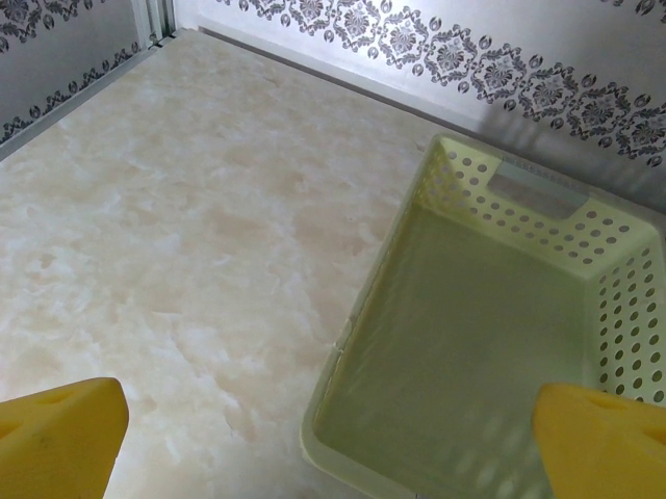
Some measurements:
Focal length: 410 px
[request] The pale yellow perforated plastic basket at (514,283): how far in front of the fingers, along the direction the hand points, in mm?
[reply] 263mm
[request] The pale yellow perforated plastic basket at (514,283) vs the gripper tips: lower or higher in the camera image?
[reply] higher
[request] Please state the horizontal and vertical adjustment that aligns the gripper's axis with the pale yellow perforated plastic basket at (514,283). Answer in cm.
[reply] right: 17.4cm, down: 12.2cm
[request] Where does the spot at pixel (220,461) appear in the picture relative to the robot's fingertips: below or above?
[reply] below
